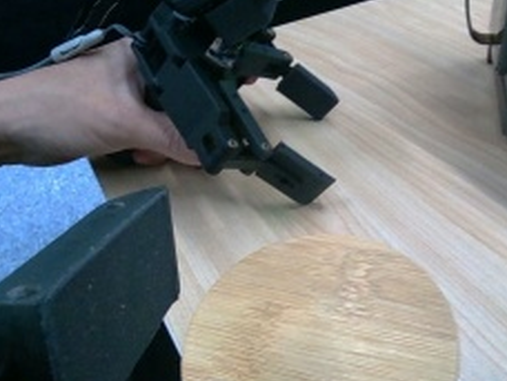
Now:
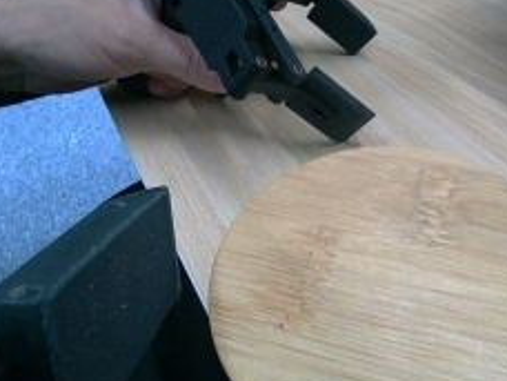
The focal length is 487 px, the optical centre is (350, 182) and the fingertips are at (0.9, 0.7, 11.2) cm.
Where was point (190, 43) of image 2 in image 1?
[170, 123]
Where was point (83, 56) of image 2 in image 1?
[77, 138]
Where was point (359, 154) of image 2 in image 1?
[300, 241]
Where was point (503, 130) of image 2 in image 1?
[449, 190]
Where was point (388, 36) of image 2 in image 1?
[350, 102]
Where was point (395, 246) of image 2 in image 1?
[322, 317]
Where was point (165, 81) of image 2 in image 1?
[149, 153]
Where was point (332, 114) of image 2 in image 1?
[296, 182]
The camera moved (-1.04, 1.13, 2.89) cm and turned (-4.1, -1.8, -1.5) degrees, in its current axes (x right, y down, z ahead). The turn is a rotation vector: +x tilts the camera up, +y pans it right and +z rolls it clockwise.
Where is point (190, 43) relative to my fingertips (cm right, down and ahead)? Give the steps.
In image 1: (170, 123)
Lens distortion: small
With the camera's turn undone = (170, 123) rotated by (4.1, 1.8, 1.5) degrees = (187, 84)
Disparity in y = 84 - 43 = 41 px
Pixels from centre = 84 - 182 = -98 px
Depth = (focal length × move down - pixels from centre × move ahead) / disparity = (487 × 1.13 - (-98) × 2.89) / 41 = (550.31 - (-283.22)) / 41 = 833.53 / 41 = 20.3 cm
Right of the camera = (x - centre x) × depth / focal length = (190 - 350) × 20.3 / 487 = -6.7 cm
Down from the camera = (y - centre y) × depth / focal length = (43 - 182) × 20.3 / 487 = -5.8 cm
From the fingertips = (right, down, depth) - fingertips = (-6.7, -5.8, 20.3) - (0.9, 0.7, 11.2) = (-7.6, -6.5, 9.1) cm
If I closed now, would that point be between the fingertips? no
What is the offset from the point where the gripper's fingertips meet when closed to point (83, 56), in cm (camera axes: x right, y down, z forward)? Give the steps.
In image 1: (77, 138)
Lens distortion: small
With the camera's turn undone = (77, 138) rotated by (4.1, 1.8, 1.5) degrees = (96, 97)
Disparity in y = 97 - 56 = 41 px
Pixels from centre = 97 - 182 = -85 px
Depth = (focal length × move down - pixels from centre × move ahead) / disparity = (487 × 1.13 - (-85) × 2.89) / 41 = (550.31 - (-245.65)) / 41 = 795.96 / 41 = 19.4 cm
Right of the camera = (x - centre x) × depth / focal length = (83 - 350) × 19.4 / 487 = -10.6 cm
Down from the camera = (y - centre y) × depth / focal length = (56 - 182) × 19.4 / 487 = -5.0 cm
From the fingertips = (right, down, depth) - fingertips = (-10.6, -5.0, 19.4) - (0.9, 0.7, 11.2) = (-11.5, -5.7, 8.2) cm
If I closed now, would that point be between the fingertips? no
